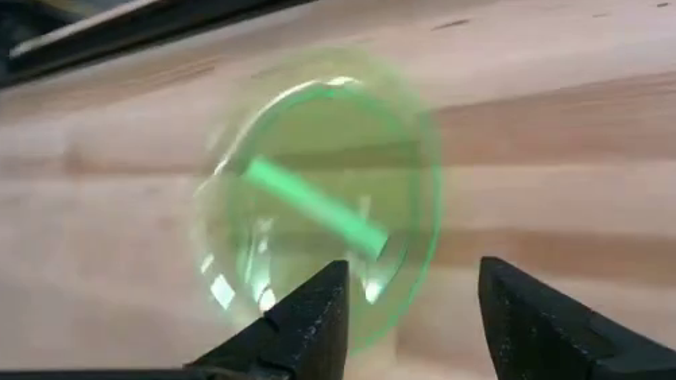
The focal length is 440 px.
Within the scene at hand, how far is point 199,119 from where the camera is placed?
11.66 inches

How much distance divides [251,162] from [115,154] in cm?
14.9

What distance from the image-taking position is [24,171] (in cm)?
43.6

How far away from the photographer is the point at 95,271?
34.5cm

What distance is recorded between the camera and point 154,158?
319 millimetres

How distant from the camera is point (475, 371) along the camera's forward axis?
17.1 cm

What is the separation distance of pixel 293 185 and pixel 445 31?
10.9 centimetres

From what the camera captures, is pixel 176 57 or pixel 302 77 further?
pixel 176 57

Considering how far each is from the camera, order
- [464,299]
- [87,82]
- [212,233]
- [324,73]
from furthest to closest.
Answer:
[87,82], [212,233], [324,73], [464,299]

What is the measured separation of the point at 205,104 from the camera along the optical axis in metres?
0.294

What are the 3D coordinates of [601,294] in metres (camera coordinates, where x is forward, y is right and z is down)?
(0.149, 0.095, 0.038)

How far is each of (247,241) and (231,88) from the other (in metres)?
0.098

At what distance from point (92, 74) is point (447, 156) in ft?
1.080

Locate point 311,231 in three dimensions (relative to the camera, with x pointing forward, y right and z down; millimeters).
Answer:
(230, -13, 22)

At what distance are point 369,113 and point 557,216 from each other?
10.1cm

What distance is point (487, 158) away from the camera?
0.591 ft

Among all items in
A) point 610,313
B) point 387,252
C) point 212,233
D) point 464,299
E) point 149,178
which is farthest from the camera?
point 149,178

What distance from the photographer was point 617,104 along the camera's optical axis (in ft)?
0.506

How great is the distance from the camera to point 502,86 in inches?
7.10

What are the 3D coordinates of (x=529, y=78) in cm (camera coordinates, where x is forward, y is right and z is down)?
(17.4, 7.8, -4.6)

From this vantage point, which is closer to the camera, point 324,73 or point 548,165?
point 548,165

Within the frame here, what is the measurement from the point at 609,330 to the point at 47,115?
0.481m

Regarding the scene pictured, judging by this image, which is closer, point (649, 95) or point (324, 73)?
point (649, 95)
